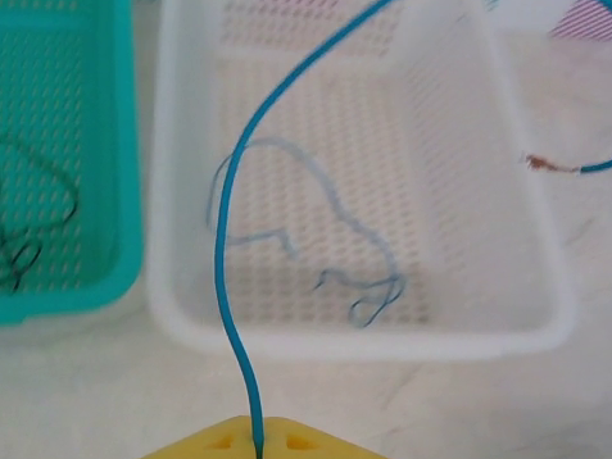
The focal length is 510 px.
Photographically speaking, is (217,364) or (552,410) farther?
(552,410)

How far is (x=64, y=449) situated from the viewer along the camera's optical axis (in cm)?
30.6

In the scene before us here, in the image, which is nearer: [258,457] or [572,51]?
[258,457]

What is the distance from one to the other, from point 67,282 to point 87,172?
94 mm

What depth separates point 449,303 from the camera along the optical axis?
0.409m

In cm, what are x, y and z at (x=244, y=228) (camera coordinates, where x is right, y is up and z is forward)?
(-5.0, 0.0, 40.2)

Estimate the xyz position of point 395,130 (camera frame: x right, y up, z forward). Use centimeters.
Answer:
(8.3, 9.3, 48.9)

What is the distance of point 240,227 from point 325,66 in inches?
7.90

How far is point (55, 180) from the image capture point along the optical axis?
38.2 centimetres

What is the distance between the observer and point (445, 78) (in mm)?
458

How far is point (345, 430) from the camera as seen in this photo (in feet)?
1.177

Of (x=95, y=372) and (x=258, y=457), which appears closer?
(x=258, y=457)

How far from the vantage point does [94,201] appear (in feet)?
1.249

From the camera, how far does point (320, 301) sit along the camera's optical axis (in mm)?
391

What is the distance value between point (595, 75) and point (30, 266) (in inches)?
24.58

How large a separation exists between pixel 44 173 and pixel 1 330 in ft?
0.415

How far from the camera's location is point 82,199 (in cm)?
38.0

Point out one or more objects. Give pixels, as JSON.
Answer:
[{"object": "thin black wire", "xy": [14, 257]}, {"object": "white basket", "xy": [367, 333]}, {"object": "blue wire", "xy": [245, 373]}]
